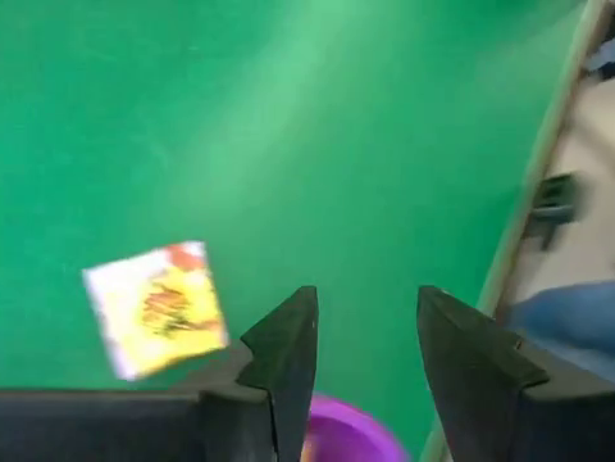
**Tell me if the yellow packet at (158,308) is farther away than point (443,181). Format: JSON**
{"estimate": false}

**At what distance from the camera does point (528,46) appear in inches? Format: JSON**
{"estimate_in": 18.5}

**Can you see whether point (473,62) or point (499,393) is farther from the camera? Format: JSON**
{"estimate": "point (473,62)"}

